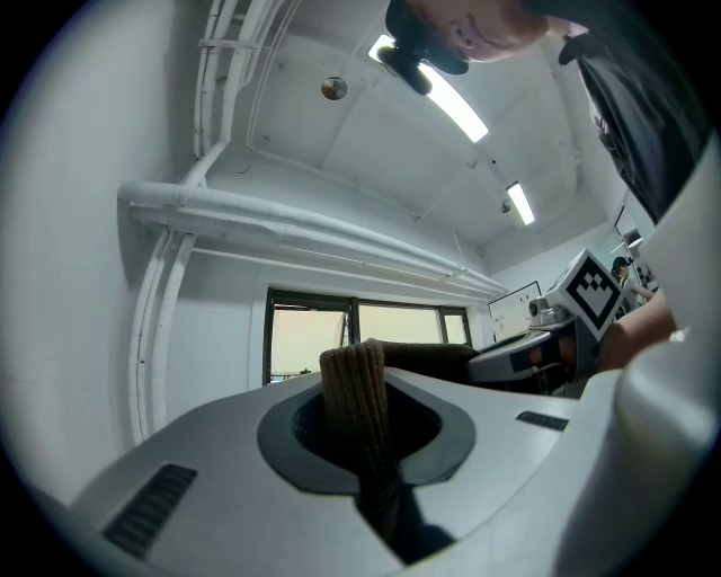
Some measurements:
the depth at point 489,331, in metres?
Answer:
Along the camera's viewing axis, point 489,331 is 2.852 m out.
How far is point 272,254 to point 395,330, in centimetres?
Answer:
Between point 272,254 and point 395,330, the distance is 173.2 cm.
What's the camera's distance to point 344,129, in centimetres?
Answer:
Measured from the camera, point 344,129 is 145.5 cm away.
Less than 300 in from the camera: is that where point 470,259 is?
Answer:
Yep.
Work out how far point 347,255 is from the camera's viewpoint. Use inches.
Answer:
Looking through the camera, point 347,255 is about 55.3 in away.
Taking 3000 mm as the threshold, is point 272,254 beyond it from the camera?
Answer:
Nope.
